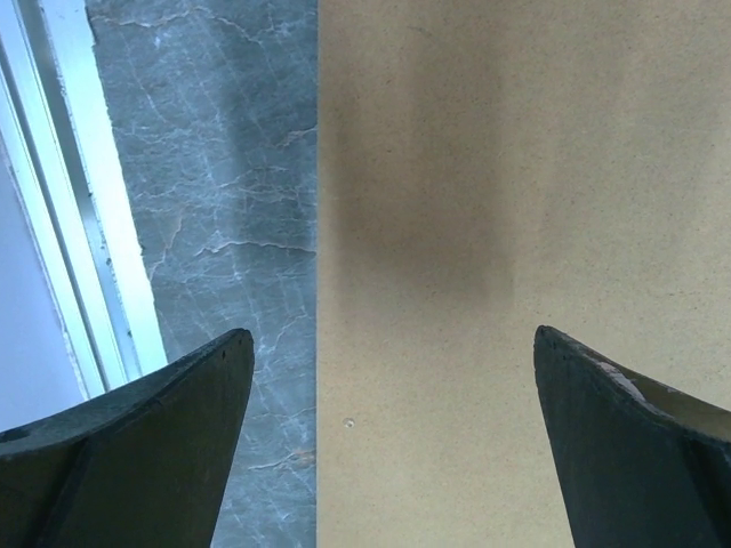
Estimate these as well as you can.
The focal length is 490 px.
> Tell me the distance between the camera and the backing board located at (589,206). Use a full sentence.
Measured from the camera, the backing board located at (589,206) is 15.0 centimetres away.
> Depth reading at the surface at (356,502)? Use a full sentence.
The distance between the lens and the surface at (356,502) is 22.1 centimetres.
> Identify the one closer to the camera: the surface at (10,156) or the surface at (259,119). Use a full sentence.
Of the surface at (259,119) and the surface at (10,156), the one nearer the lens is the surface at (259,119).
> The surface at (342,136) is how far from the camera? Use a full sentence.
The distance between the lens and the surface at (342,136) is 15.2 centimetres.
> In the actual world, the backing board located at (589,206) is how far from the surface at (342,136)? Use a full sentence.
As the crow flies, the backing board located at (589,206) to the surface at (342,136) is 8.0 centimetres.
